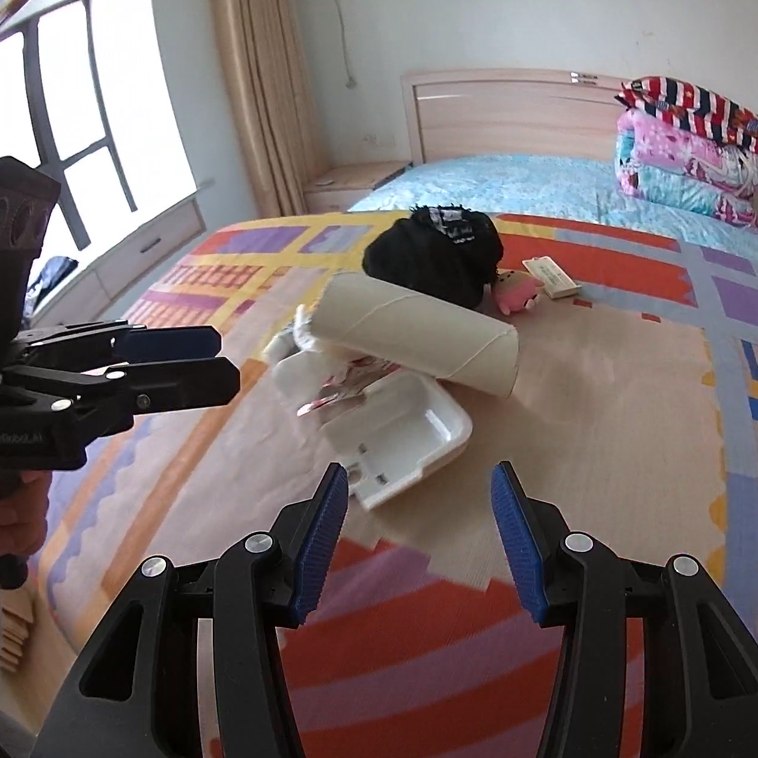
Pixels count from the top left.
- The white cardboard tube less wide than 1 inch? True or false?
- False
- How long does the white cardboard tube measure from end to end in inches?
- About 3.8 inches
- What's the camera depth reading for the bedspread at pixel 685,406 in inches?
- About 6.7 inches
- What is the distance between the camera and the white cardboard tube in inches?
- About 6.5 inches
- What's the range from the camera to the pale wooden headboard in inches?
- About 56.6 inches
